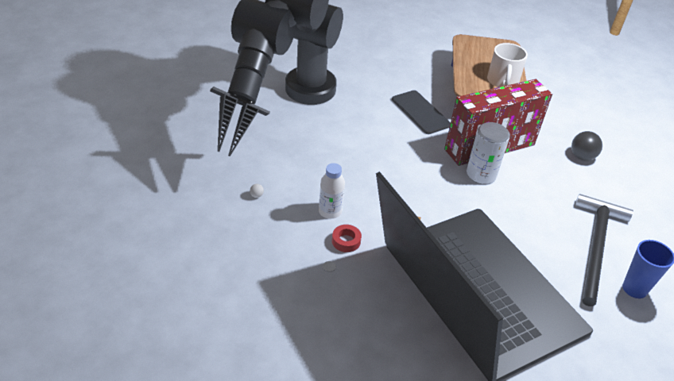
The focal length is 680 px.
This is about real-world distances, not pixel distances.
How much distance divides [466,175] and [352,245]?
345 mm

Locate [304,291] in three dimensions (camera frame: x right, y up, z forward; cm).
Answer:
(-5.9, -18.1, 121.6)

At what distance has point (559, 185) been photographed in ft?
4.83

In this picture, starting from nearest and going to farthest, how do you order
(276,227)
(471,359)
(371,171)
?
(471,359), (276,227), (371,171)

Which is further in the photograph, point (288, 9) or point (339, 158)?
point (339, 158)

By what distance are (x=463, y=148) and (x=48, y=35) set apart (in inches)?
43.32

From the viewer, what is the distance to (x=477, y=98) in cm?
143.2

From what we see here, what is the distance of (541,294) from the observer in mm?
1233

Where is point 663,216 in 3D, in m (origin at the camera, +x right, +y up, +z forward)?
(0.682, -0.054, 1.423)

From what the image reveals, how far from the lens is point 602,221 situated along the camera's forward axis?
136.2 centimetres

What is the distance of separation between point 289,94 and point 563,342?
83.6 cm

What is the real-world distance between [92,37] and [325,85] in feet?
2.09

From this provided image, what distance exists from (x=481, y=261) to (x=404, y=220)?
24.1cm

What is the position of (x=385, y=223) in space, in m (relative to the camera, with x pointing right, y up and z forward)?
(0.089, -0.060, 1.233)

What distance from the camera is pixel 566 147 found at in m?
1.57

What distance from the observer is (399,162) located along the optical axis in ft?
4.88

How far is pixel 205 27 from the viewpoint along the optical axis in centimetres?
183.4

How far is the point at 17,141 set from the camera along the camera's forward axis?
4.761ft

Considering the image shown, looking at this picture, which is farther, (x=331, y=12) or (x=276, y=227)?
(x=331, y=12)

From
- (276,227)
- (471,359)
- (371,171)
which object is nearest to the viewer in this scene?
(471,359)

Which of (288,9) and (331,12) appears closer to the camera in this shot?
(288,9)

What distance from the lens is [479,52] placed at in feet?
5.54

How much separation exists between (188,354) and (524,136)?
87.0 cm
